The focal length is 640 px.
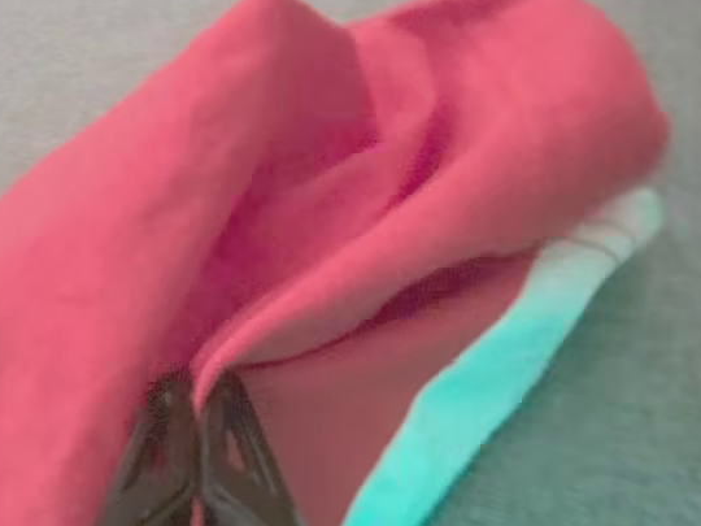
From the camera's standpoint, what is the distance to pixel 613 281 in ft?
0.46

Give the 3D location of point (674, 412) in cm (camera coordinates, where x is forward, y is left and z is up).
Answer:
(12.6, -5.6, -2.7)

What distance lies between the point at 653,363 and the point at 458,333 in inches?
1.64

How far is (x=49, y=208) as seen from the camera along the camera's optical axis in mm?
111

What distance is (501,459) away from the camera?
0.13 meters

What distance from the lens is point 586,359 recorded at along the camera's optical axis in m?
0.14

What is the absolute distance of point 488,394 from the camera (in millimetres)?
120

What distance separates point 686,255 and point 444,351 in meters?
0.06

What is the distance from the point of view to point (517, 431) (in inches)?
5.19

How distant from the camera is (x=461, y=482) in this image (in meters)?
0.13

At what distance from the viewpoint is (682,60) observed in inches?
6.30

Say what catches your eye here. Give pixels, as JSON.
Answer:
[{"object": "garment", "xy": [86, 264]}]

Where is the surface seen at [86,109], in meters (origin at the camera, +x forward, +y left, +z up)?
(0.229, 0.097, 0.058)

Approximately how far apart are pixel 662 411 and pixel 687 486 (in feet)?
0.04
